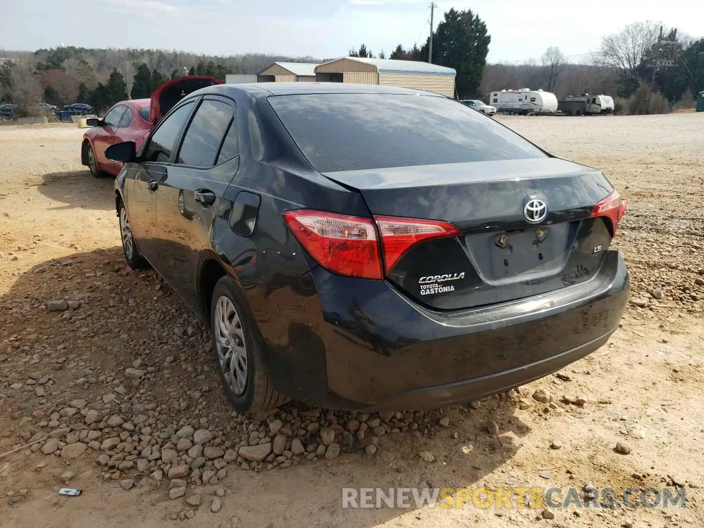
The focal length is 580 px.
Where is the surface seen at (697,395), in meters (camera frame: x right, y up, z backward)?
(1.97, -0.75, -3.29)

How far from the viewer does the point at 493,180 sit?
94.3 inches

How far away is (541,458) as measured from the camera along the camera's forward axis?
2.75 meters

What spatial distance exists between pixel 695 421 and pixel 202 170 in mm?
3010

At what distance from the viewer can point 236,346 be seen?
2.94 m

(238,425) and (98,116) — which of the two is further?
(98,116)

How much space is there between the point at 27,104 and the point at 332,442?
57.4m

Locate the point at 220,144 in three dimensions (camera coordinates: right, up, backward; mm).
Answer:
(-745, 678, -3258)

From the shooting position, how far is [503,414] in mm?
3121

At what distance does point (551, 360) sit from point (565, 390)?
1.00m

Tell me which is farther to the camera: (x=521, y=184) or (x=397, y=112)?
(x=397, y=112)

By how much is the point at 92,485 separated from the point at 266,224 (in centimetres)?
142

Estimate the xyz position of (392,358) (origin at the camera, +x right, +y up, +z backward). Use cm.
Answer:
(15, -36, -219)

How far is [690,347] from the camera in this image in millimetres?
3869

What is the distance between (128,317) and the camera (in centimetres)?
437

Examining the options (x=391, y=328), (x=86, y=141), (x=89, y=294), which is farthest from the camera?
(x=86, y=141)

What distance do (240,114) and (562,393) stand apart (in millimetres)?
2407

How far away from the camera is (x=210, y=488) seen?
101 inches

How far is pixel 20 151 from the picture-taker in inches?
664

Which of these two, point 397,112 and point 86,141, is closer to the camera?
point 397,112

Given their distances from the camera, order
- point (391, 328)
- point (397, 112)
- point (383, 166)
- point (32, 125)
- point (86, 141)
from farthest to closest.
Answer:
point (32, 125) > point (86, 141) > point (397, 112) > point (383, 166) > point (391, 328)

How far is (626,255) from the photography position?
5.58m

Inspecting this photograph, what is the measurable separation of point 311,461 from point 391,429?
17.9 inches
